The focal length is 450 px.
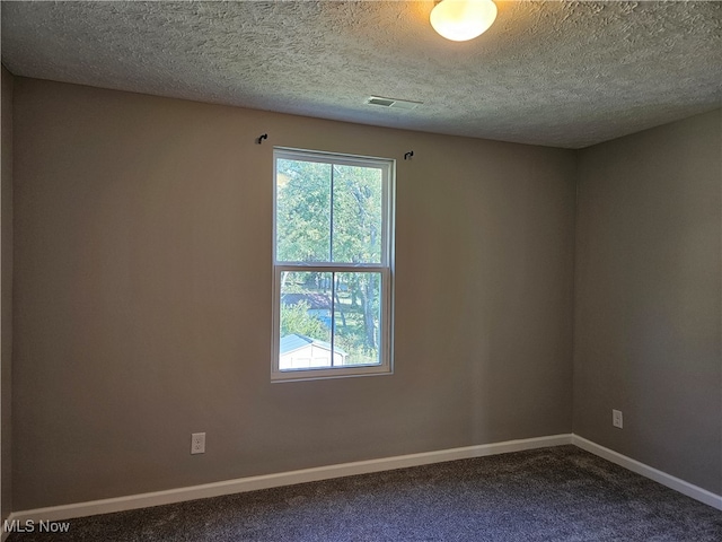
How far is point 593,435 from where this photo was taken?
3.43 metres

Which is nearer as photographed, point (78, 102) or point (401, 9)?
point (401, 9)

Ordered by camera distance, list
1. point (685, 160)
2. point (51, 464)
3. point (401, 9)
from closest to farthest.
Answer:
point (401, 9) < point (51, 464) < point (685, 160)

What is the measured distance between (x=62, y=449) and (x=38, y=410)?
0.25m

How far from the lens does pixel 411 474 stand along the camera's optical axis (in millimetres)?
2988

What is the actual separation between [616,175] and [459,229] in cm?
121

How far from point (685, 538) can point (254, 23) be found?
319cm

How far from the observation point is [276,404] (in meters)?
2.81

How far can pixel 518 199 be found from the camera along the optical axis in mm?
3430

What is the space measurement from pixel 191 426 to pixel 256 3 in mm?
2210

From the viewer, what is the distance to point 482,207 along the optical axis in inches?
131

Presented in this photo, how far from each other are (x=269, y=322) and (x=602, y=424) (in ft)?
8.47

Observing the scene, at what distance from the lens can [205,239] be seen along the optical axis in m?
2.64

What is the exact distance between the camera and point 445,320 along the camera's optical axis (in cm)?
323

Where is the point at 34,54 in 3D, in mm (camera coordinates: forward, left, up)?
(2039, 1483, 981)

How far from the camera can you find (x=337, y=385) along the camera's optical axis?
2.95 metres

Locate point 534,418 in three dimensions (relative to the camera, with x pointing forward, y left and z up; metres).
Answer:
(3.50, -1.35, -1.15)

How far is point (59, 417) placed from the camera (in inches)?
93.7

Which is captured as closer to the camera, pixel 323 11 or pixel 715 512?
pixel 323 11

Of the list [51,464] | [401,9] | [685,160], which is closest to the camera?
[401,9]

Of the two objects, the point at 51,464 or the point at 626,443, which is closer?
the point at 51,464

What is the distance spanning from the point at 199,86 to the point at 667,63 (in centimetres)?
228

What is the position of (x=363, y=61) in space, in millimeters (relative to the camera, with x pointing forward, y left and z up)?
(2082, -13, 970)
